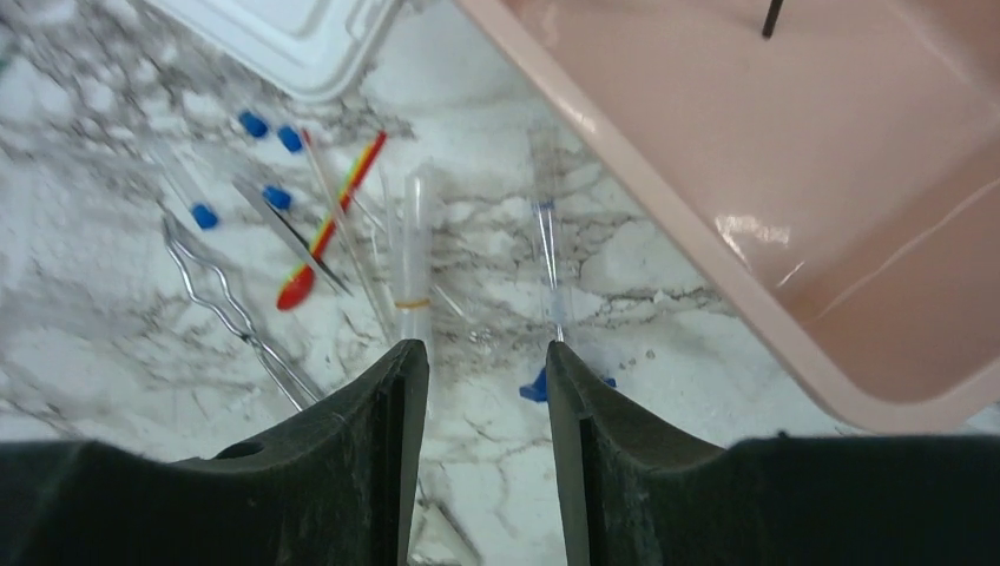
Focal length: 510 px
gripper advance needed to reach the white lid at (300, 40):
26.1 cm
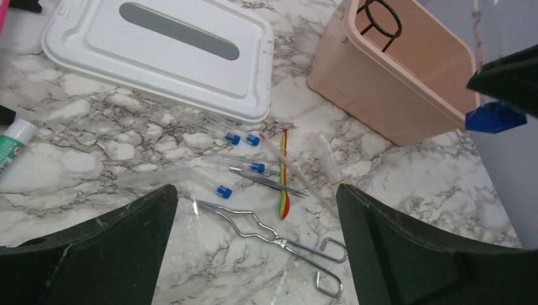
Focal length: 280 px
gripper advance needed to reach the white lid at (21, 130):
11.2 cm
